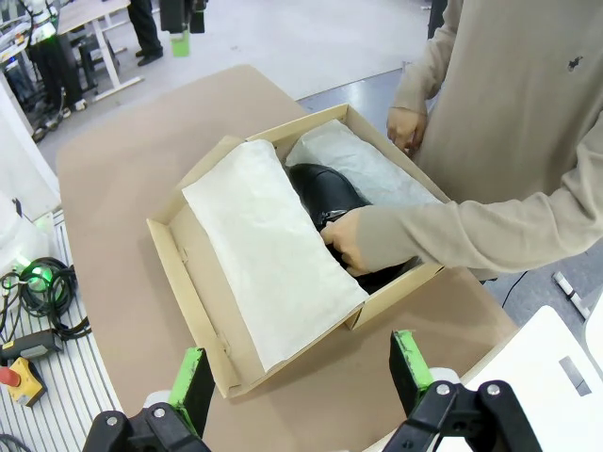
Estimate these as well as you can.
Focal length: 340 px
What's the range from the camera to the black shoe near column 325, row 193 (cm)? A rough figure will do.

The distance from the camera to the black shoe near column 325, row 193 is 48 cm.

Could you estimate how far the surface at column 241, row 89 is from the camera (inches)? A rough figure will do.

The surface at column 241, row 89 has a depth from the camera of 32 in.

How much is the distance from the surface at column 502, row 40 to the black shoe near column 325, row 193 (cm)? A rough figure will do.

Straight-line distance, the surface at column 502, row 40 to the black shoe near column 325, row 193: 33 cm.

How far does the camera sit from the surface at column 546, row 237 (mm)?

From the lens, the surface at column 546, row 237 is about 304 mm away.

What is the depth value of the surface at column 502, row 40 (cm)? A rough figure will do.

In camera coordinates, the surface at column 502, row 40 has a depth of 34 cm.

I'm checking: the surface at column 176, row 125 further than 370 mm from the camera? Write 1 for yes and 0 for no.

1

